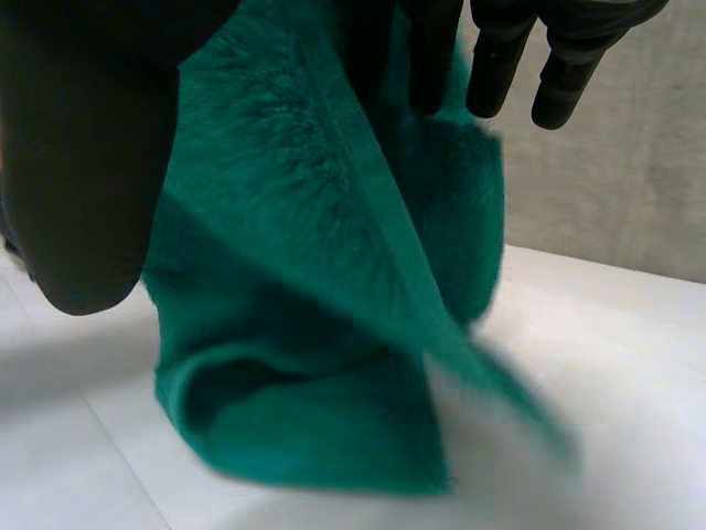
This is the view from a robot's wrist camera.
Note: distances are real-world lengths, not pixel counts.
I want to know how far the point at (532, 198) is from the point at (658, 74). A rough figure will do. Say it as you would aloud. nineteen centimetres
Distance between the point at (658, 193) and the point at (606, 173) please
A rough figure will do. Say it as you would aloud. six centimetres
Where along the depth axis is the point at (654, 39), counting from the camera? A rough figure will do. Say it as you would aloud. forty-six centimetres
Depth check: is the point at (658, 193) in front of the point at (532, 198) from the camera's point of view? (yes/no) yes
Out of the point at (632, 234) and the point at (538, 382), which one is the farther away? the point at (632, 234)
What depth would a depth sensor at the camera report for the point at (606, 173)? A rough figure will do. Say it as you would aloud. fifty-two centimetres
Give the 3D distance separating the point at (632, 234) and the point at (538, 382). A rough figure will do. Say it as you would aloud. thirty-six centimetres
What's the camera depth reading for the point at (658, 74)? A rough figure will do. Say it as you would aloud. forty-seven centimetres
